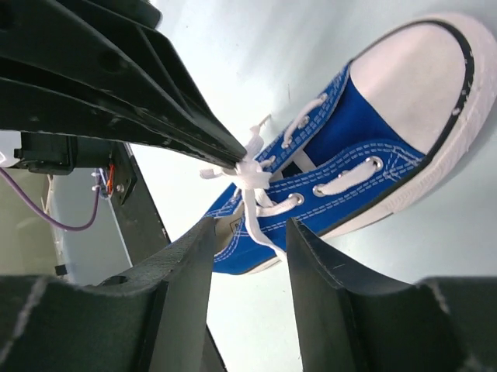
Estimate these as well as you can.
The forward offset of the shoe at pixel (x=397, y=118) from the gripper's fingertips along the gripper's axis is 4.4 centimetres.
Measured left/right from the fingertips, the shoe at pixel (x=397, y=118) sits 7.6 centimetres right.
